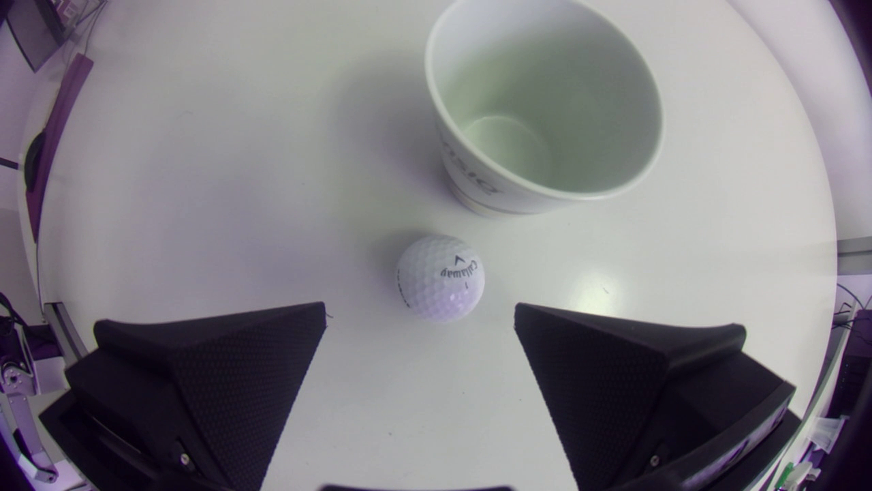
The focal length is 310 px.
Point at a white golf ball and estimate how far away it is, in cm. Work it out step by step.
Pixel: (441, 277)
Opposite edges: (396, 278), (484, 278)
Size in the image = 484 - 396 = 88 px
Physical size: about 4.0 cm
Distance from the camera = focal length * physical size / size in the image = 310 * 4.0 / 88 = 14.1 cm
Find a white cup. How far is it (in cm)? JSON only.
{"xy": [544, 102], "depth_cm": 14.2}
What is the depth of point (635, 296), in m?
0.17
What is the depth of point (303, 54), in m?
0.19
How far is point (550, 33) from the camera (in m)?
0.10
